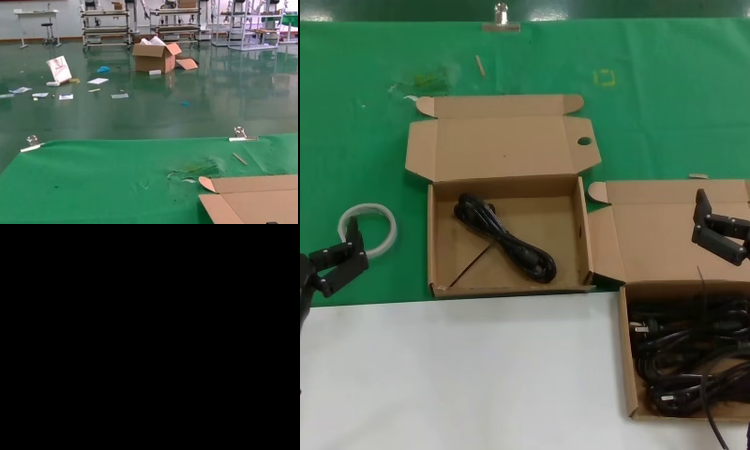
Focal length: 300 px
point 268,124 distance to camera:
2.7 meters.
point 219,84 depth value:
3.7 meters.
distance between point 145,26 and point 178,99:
2.9 meters.
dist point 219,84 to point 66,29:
3.6 meters.
